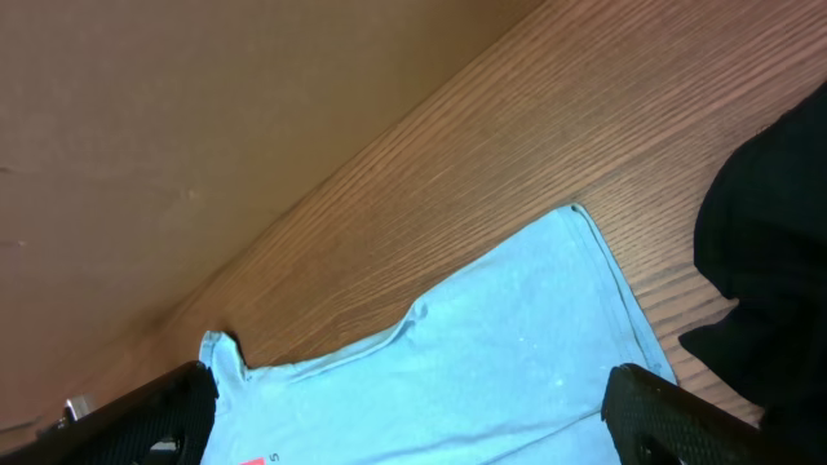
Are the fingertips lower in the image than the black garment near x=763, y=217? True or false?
true
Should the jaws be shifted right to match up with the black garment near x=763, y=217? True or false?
true
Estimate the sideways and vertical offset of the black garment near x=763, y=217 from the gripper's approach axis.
8.9 in to the right, then 1.3 in down
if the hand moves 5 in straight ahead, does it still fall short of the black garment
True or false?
true
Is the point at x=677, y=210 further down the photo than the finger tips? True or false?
false
